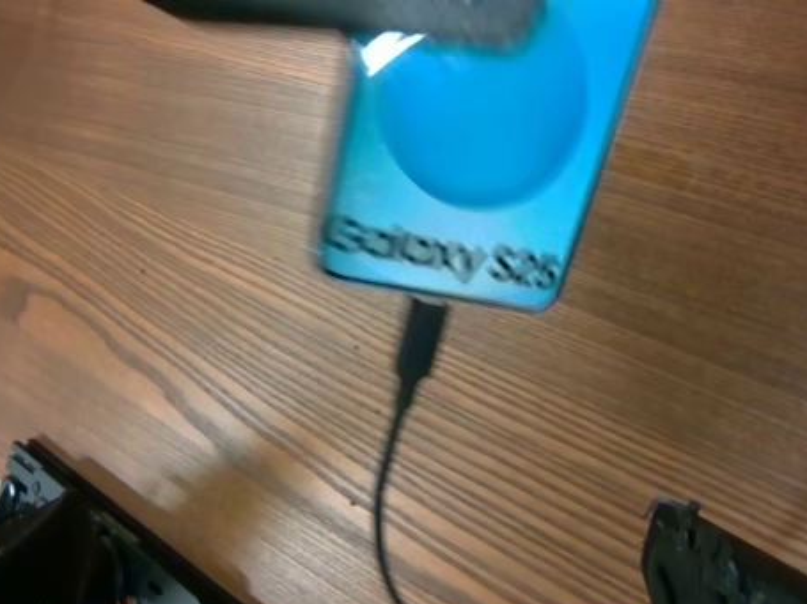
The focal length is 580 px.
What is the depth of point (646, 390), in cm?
29.4
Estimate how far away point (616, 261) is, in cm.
30.3
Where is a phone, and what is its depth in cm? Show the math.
Location: (477, 126)
Endpoints: (346, 114), (603, 158)
Span in the image = sqrt((603 - 346)**2 + (158 - 114)**2) = 261 px
Actual span ~ 6.4 cm
Depth = focal length * actual span / span in the image = 580 * 6.4 / 261 = 14.2 cm
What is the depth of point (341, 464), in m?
0.371
